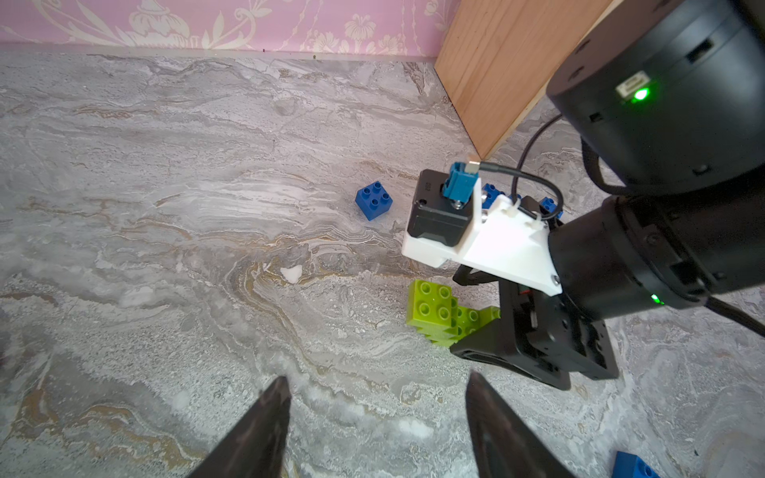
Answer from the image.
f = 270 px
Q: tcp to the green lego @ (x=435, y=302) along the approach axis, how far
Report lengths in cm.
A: 11.0 cm
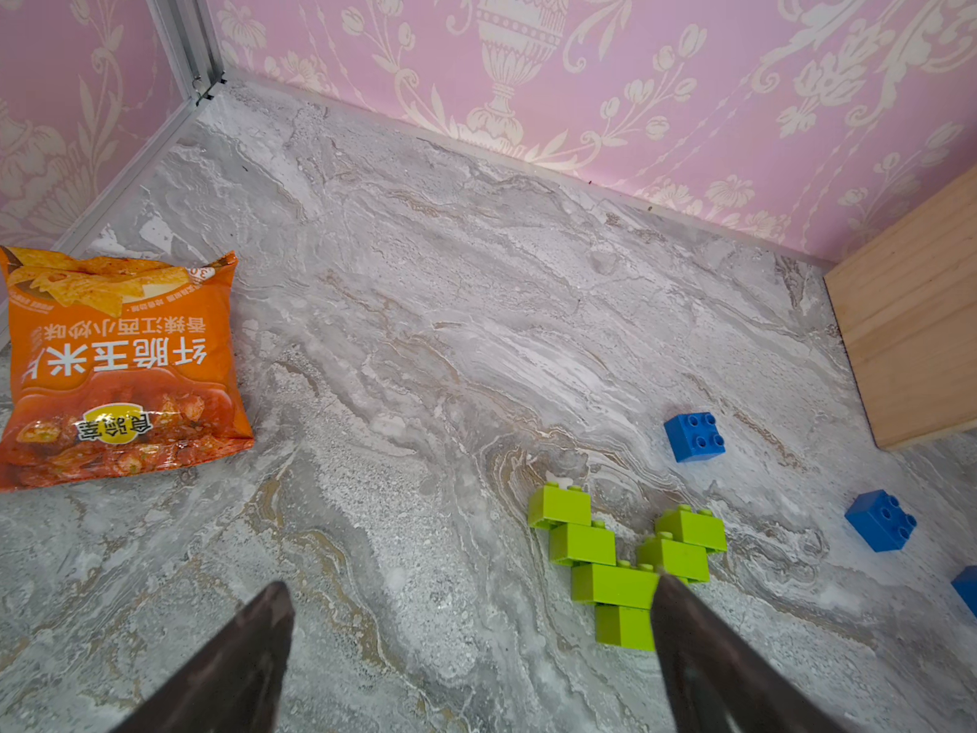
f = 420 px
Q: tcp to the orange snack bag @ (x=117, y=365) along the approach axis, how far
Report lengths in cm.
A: 14.4 cm
